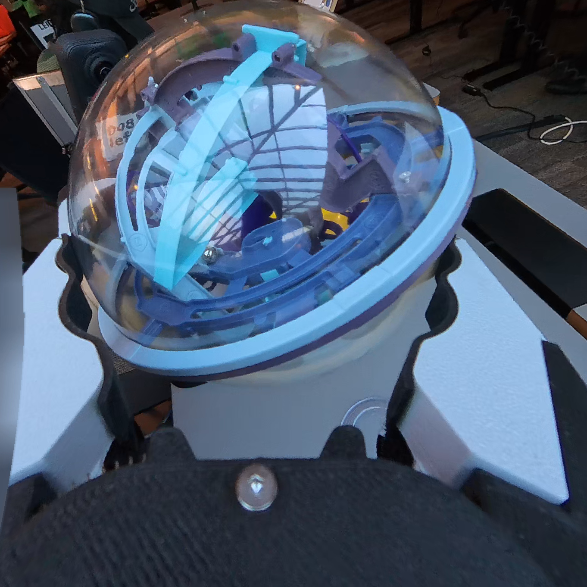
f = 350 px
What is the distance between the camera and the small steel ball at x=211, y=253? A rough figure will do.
I'd say 10 centimetres.
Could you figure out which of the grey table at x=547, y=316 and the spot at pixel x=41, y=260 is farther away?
The grey table at x=547, y=316 lies farther out.
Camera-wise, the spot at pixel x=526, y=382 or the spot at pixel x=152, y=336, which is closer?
The spot at pixel x=526, y=382.
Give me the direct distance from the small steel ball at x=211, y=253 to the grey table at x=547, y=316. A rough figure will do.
Around 58 centimetres.
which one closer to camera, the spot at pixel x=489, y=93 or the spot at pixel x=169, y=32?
The closer one is the spot at pixel x=169, y=32.
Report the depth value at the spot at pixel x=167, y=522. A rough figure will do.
5 centimetres from the camera.
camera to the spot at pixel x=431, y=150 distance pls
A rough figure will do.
It's 11 centimetres away.
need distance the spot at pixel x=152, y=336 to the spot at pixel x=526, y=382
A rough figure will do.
Best guess: 9 centimetres.
